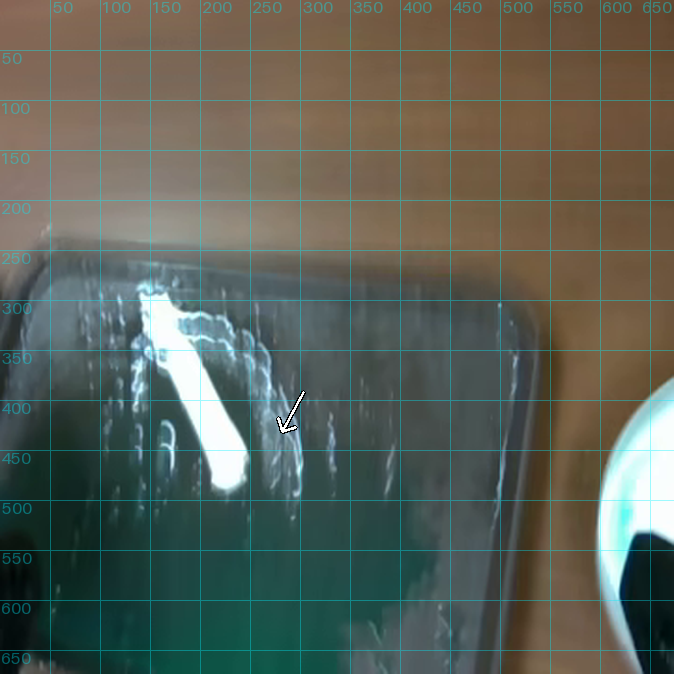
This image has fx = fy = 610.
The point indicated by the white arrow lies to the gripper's left.
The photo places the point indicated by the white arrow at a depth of 39.9 cm.
